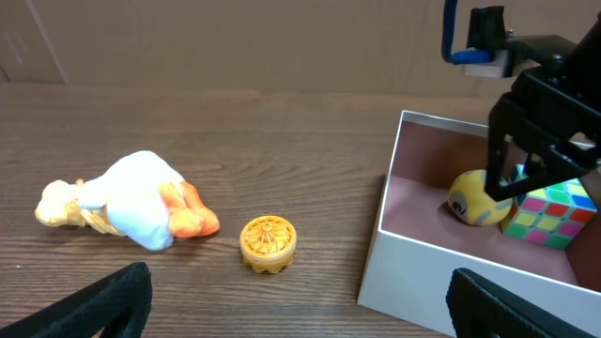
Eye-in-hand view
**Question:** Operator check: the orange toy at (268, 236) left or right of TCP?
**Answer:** left

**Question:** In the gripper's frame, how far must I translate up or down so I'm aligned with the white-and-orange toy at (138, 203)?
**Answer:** 0.064 m down

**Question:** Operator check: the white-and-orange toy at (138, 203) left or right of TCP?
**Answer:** left

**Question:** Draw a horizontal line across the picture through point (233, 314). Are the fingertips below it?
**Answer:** no

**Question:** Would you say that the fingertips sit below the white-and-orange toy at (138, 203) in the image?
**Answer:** yes

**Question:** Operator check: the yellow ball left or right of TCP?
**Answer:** right

